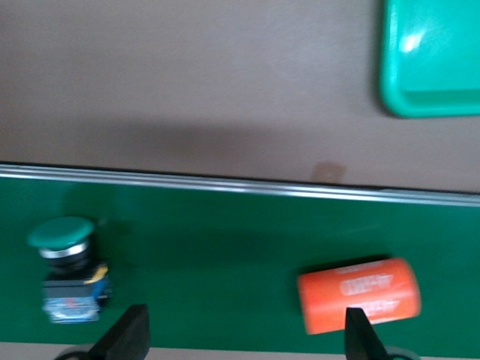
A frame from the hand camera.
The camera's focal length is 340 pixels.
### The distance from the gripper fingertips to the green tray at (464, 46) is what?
roughly 28.9 cm

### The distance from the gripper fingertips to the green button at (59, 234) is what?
roughly 16.6 cm

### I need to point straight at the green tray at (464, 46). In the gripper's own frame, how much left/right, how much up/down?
right 18.0 cm; up 17.3 cm

